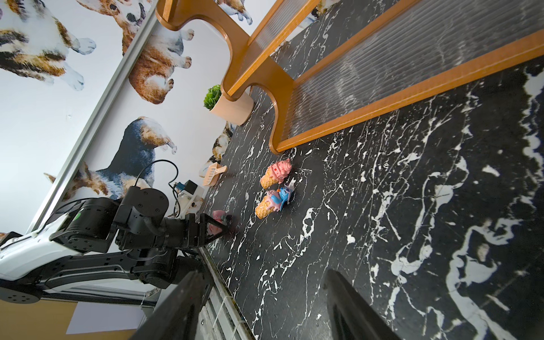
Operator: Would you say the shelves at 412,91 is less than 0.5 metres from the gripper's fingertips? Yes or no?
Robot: yes
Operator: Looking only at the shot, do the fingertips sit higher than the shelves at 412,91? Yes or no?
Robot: no
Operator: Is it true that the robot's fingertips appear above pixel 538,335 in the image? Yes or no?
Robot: yes
